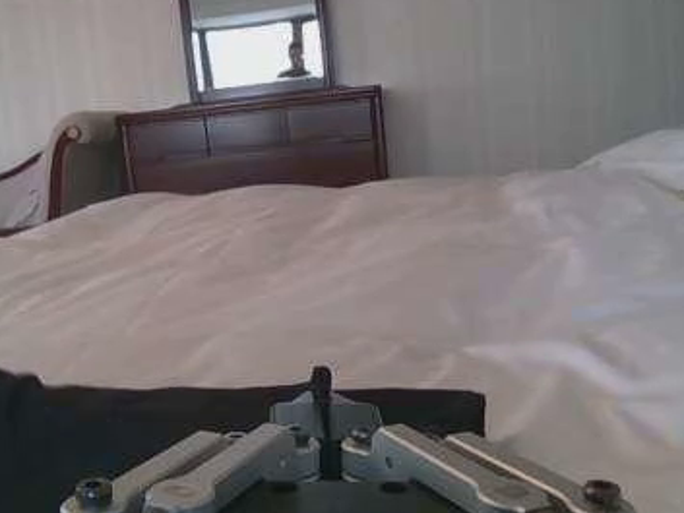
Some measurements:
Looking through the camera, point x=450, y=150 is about 143.7 inches away.
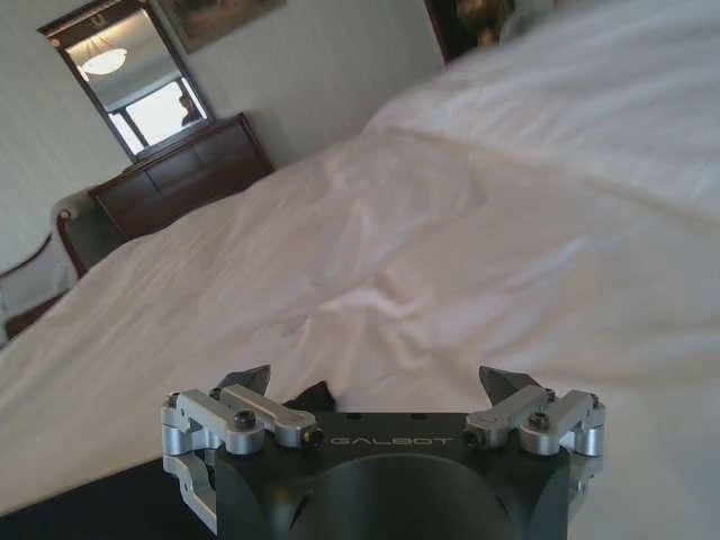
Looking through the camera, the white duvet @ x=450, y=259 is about 18.4 inches away.
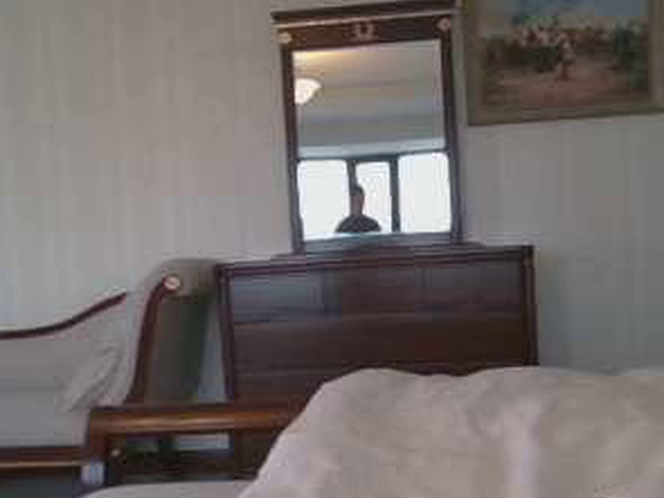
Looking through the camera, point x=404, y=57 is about 145.5 inches away.
